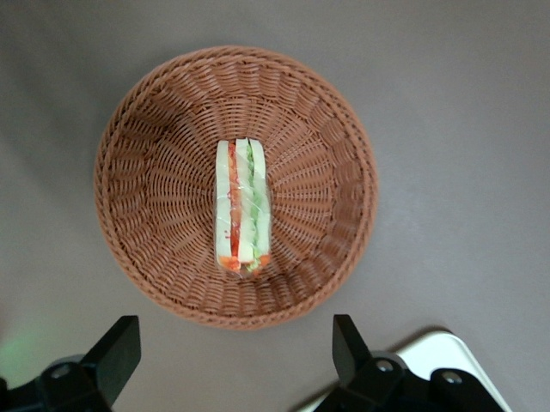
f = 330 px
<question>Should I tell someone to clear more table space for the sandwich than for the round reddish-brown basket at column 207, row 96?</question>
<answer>No</answer>
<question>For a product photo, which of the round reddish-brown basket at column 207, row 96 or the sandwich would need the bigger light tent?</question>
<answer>The round reddish-brown basket</answer>
